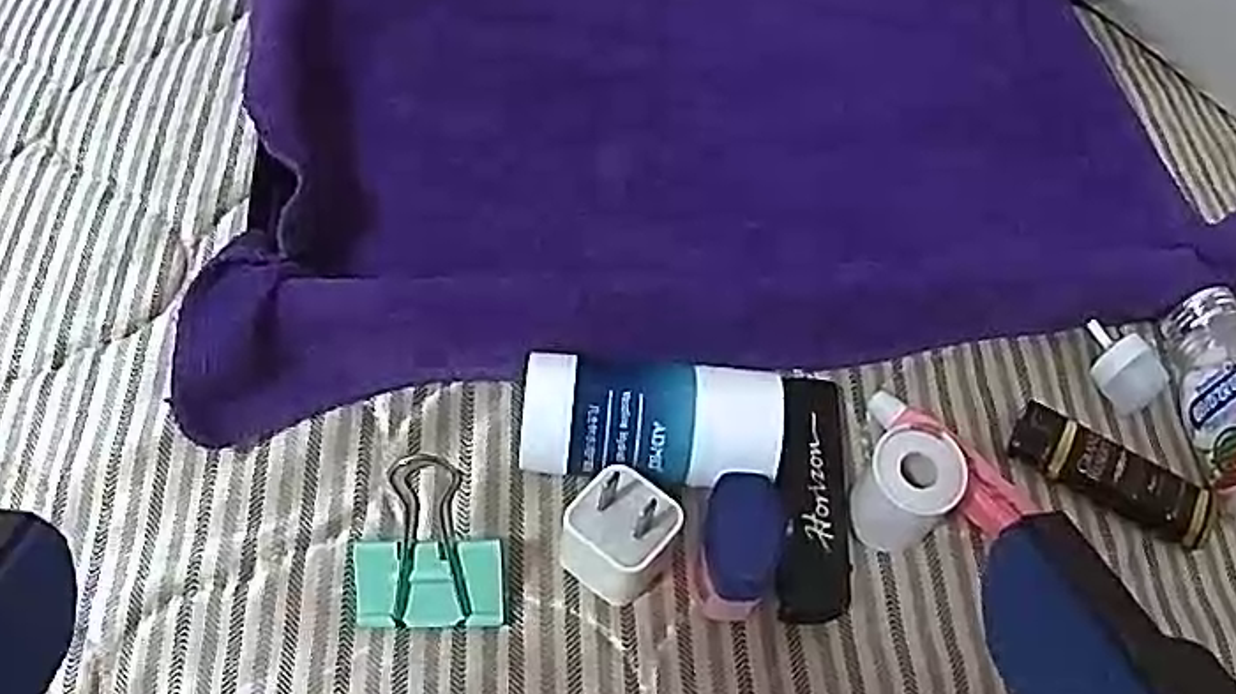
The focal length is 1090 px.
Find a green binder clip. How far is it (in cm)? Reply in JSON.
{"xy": [405, 583], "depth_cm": 28.9}
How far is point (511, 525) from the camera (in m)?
0.313
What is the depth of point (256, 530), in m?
0.309
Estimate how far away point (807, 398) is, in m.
0.330
